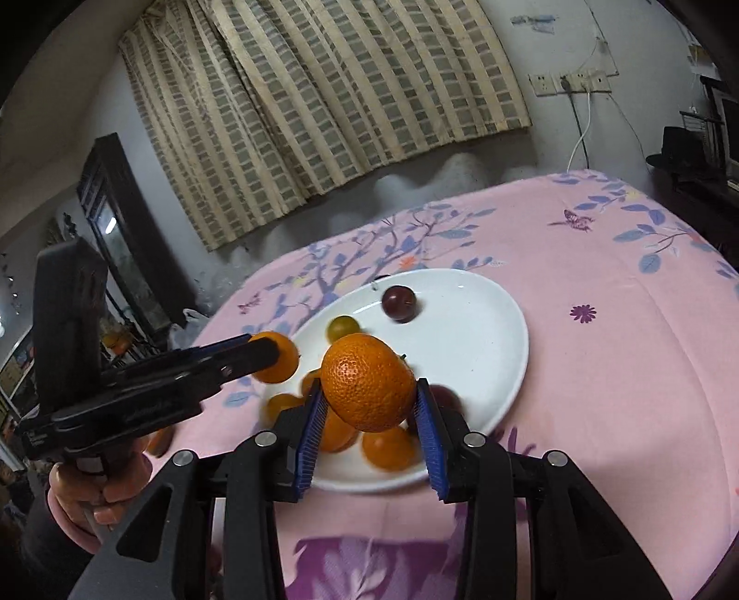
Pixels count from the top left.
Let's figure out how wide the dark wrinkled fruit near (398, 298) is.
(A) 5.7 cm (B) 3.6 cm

B

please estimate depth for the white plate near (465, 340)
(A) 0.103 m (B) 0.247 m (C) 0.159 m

B

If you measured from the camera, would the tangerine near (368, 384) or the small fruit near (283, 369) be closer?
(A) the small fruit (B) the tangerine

B

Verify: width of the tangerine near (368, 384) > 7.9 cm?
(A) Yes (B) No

B

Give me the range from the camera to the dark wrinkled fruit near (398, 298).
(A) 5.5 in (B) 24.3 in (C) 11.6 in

C

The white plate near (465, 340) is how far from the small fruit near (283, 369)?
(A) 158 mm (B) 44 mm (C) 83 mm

A

